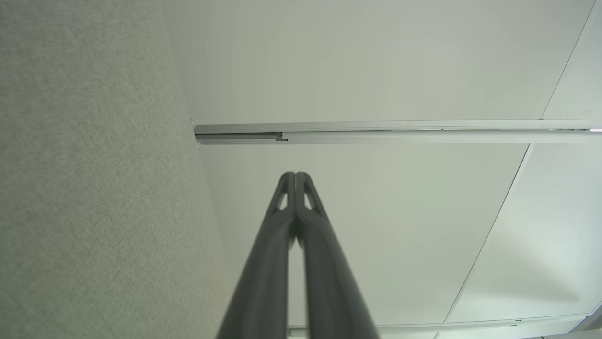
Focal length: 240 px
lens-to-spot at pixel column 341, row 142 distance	70cm
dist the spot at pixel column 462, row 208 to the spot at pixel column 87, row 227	97cm
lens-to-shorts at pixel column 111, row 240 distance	no shorts visible
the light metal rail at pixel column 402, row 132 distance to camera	68cm
